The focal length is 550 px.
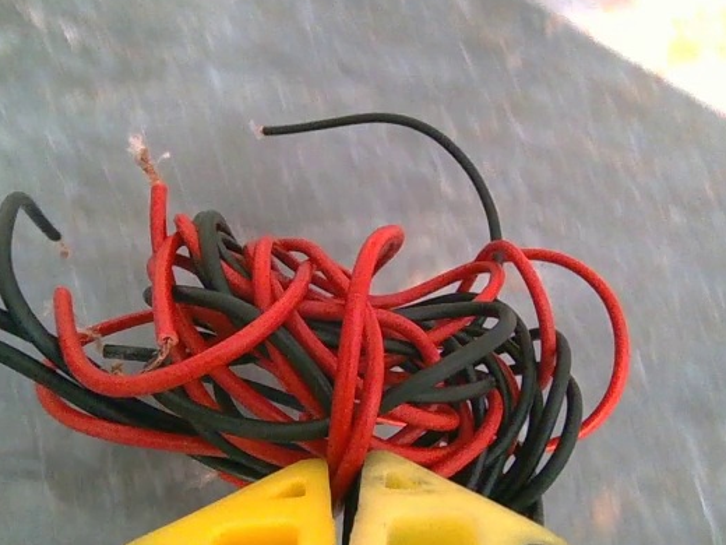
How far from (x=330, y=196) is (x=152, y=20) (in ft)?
0.342

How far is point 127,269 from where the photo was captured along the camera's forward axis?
173 millimetres

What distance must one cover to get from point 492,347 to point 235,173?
0.137 meters

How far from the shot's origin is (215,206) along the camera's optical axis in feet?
0.651

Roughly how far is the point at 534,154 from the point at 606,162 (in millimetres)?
62

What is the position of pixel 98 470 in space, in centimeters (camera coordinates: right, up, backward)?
(-7.1, -5.3, -14.4)

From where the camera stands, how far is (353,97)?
26.1 centimetres

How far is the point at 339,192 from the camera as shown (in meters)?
0.229

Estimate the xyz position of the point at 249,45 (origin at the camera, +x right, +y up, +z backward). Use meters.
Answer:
(-0.051, 0.101, -0.245)

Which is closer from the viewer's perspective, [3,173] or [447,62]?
[3,173]

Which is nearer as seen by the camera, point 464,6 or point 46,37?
point 46,37

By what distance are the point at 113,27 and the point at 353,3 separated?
13.3cm

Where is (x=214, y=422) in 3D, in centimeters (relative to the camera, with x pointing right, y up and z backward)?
(-2.5, -2.5, -9.2)

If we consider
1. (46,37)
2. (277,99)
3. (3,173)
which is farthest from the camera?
(277,99)

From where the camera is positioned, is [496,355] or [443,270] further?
[443,270]

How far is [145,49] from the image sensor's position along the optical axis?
0.217m

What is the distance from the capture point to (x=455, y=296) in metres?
0.129

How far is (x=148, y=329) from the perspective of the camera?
0.166 metres

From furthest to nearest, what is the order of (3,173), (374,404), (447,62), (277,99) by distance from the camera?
(447,62) → (277,99) → (3,173) → (374,404)

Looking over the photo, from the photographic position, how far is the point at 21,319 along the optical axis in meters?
0.095

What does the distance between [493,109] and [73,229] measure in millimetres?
228

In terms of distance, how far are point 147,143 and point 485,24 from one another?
243 millimetres

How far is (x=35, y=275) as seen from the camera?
0.159 m
